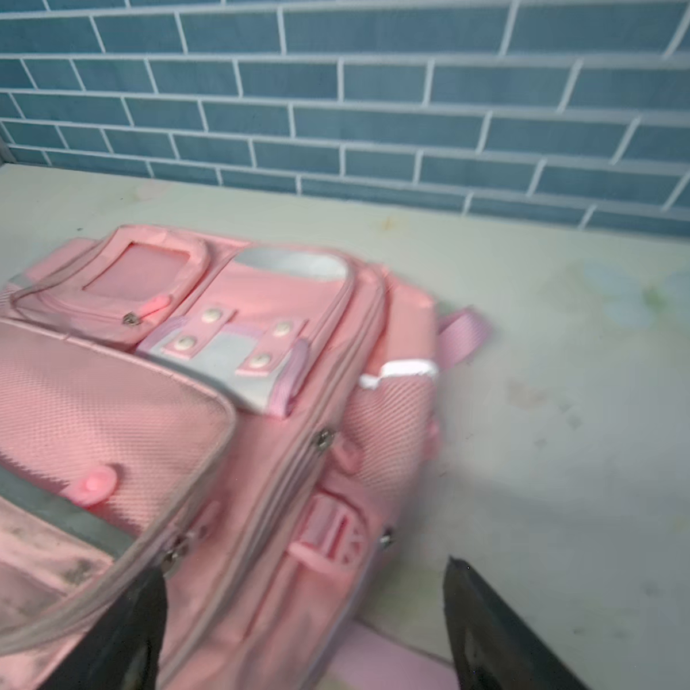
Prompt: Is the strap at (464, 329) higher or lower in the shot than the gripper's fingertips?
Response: Higher.

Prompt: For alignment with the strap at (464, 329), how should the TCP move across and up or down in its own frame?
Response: Right 14.2 centimeters, then down 3.7 centimeters.

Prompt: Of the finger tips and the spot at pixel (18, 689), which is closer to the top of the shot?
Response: The finger tips.

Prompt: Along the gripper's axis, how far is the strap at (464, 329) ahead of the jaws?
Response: 24.0 centimeters.

